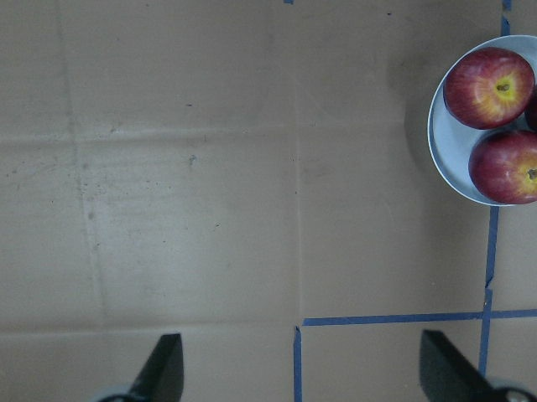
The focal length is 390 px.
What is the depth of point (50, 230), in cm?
46.0
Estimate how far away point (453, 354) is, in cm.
12.4
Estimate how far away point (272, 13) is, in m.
0.419
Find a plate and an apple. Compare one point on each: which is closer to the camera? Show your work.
Plate: pixel (454, 140), depth ≈ 43.5 cm
Apple: pixel (489, 85), depth ≈ 36.3 cm
Depths: 36.3 < 43.5
Closer: apple
